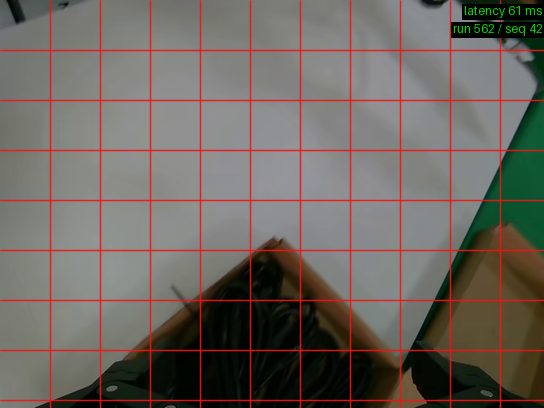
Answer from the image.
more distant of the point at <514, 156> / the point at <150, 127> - the point at <514, 156>
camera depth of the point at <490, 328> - 46.3 cm
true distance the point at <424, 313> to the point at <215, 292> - 28.3 cm
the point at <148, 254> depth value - 33.8 cm
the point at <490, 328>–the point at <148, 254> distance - 46.6 cm
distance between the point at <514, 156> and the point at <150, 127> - 64.0 cm
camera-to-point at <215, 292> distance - 31.3 cm
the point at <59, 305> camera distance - 29.6 cm
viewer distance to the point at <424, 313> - 43.1 cm
